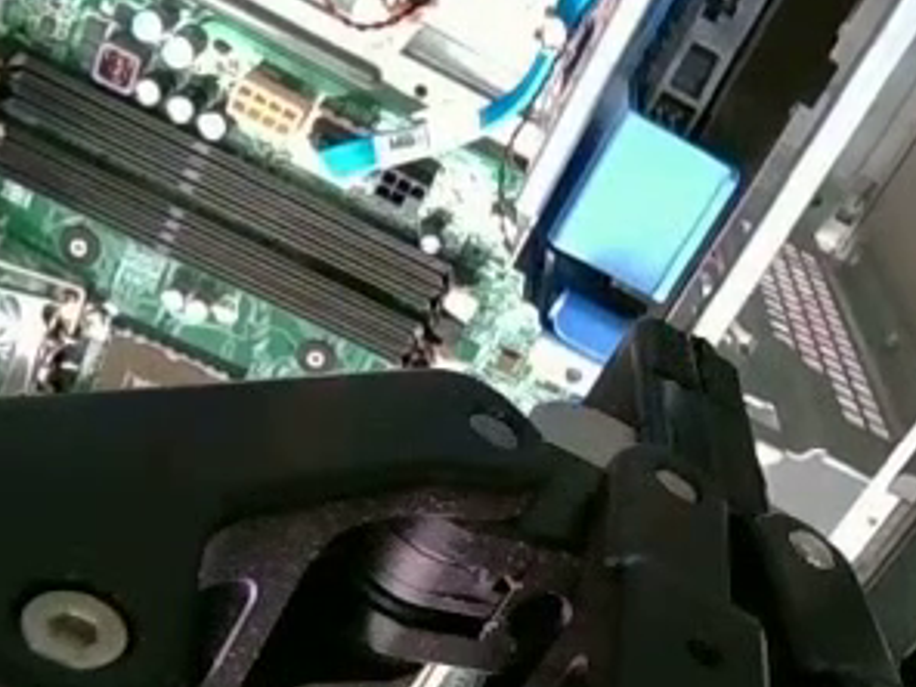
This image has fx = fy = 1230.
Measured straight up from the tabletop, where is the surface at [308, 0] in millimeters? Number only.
0
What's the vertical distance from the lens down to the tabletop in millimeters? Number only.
352
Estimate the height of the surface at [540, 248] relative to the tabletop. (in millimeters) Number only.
141
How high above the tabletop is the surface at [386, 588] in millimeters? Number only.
262
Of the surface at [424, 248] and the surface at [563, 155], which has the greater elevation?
surface at [563, 155]
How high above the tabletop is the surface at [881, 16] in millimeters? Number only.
147
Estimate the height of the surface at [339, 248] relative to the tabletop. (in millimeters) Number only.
18
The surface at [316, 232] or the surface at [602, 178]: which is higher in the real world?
surface at [602, 178]
